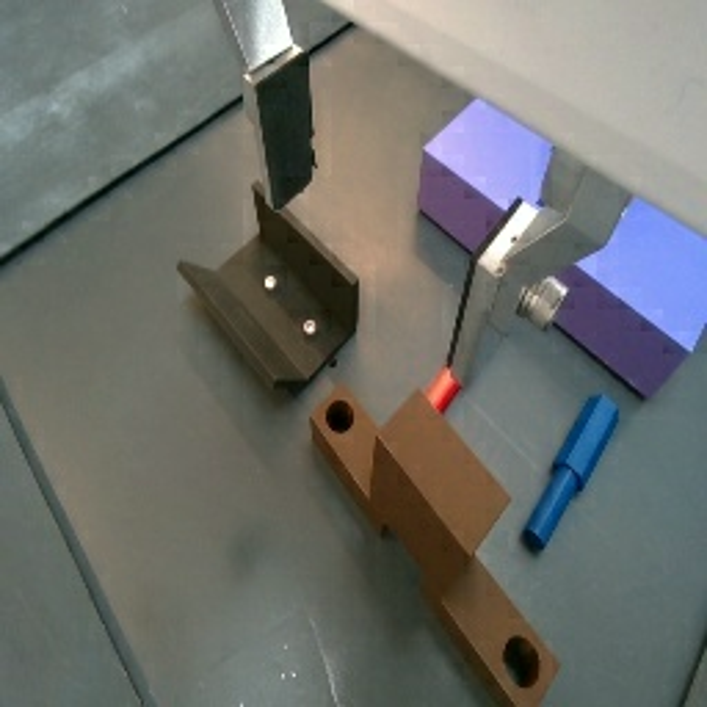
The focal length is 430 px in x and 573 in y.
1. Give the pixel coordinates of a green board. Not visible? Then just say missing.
missing
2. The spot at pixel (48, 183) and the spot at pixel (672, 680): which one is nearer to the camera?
the spot at pixel (672, 680)
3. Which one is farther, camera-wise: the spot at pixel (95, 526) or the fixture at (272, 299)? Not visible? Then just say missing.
the fixture at (272, 299)
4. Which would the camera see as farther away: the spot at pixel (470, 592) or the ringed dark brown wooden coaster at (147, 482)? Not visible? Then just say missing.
missing
